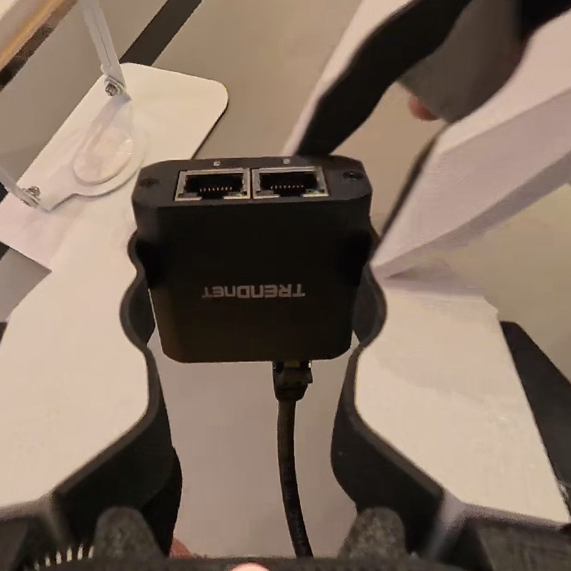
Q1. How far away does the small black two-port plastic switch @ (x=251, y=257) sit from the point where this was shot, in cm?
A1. It's about 11.1 cm away.

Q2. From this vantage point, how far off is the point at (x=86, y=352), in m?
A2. 0.081 m from the camera.

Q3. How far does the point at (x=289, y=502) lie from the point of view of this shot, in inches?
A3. 5.8 in from the camera.

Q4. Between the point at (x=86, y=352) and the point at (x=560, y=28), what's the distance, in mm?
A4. 99 mm or so.

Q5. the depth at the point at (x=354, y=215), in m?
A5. Roughly 0.107 m.

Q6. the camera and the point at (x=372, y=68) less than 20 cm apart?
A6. yes

